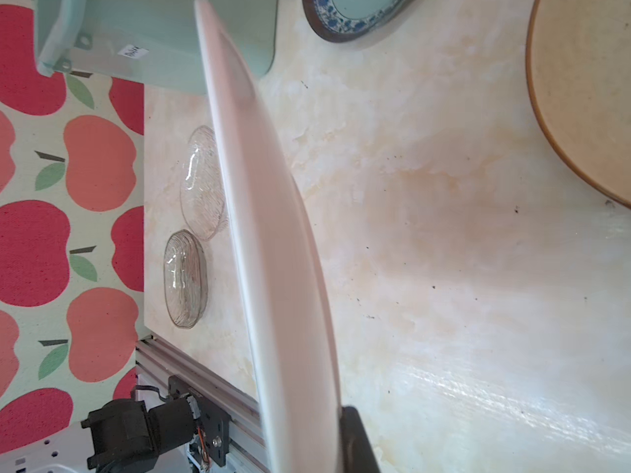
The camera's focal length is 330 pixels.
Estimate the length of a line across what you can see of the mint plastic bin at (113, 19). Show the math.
Actual size ≈ 29.3 cm
Edge pixels: (34, 23), (275, 23)
Size in pixels = 275 - 34 = 241 px
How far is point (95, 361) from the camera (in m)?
0.702
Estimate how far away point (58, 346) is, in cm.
65.7
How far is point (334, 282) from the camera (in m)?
0.319
